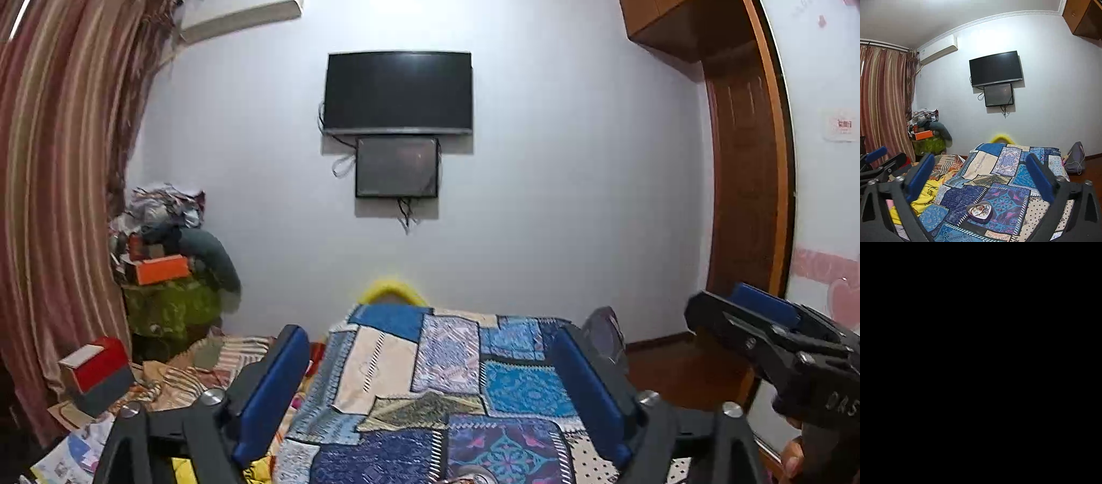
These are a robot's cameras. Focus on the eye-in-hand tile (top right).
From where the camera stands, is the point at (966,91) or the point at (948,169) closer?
The point at (948,169).

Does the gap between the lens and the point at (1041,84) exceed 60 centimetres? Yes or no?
Yes.

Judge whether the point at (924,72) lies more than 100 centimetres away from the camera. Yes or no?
Yes.

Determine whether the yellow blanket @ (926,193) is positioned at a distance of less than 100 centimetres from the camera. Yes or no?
Yes.

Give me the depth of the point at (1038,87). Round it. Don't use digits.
One hundred thirty-seven centimetres.

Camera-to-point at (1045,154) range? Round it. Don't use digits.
Seventy-seven centimetres.

